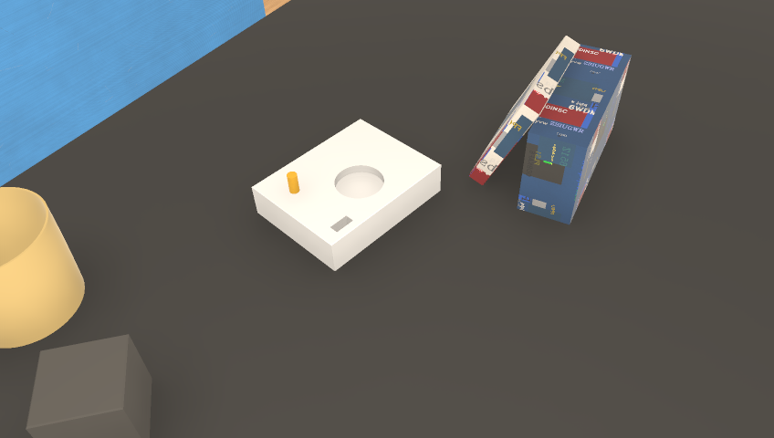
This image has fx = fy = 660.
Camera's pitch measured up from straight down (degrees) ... 45
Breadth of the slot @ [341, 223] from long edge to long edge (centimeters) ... 0.6
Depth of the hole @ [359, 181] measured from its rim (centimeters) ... 0.6
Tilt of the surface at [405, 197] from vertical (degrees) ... 1
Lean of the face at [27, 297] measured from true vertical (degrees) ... 2
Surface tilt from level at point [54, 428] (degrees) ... 89
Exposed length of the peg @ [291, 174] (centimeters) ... 1.3
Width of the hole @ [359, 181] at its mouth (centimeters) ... 3.1
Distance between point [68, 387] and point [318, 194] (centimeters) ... 17.3
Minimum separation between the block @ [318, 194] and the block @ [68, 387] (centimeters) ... 11.4
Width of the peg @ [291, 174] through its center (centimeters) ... 0.6
